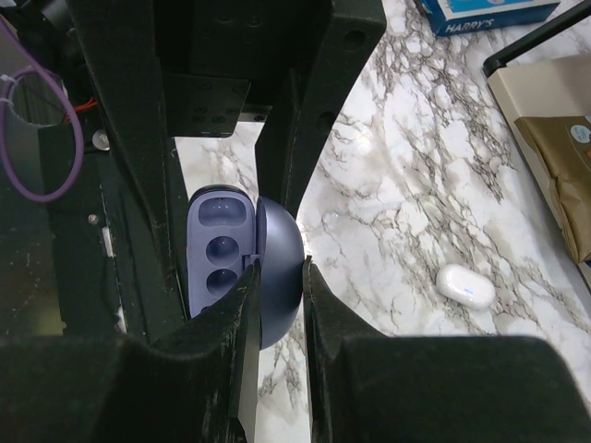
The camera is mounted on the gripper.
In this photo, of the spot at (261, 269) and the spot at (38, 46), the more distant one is the spot at (38, 46).
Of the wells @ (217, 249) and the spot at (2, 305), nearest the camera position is the wells @ (217, 249).
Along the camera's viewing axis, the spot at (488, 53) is 20.9 inches out.
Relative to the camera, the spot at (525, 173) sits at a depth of 18.8 inches.
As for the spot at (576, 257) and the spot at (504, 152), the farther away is the spot at (504, 152).
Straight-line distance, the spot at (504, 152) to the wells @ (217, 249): 18.5 inches.
